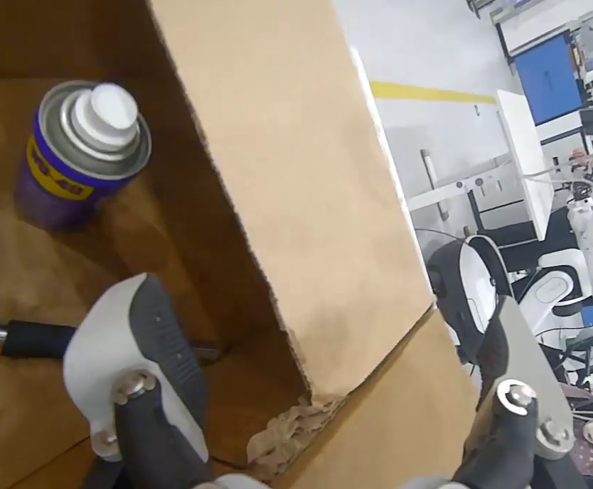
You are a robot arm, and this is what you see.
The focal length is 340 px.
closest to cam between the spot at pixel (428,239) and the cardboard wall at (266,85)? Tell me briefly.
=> Going with the cardboard wall at (266,85).
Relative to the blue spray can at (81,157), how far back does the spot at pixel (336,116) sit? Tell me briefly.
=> Roughly 3.2 centimetres.
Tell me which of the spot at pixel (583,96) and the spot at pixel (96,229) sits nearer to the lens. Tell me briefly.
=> The spot at pixel (96,229), it seems.
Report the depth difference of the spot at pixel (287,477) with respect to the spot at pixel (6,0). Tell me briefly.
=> Roughly -6.4 centimetres.
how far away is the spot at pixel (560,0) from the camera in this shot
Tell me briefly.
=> Around 457.6 centimetres.
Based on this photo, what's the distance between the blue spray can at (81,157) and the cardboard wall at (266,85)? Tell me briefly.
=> That's roughly 8.1 centimetres.
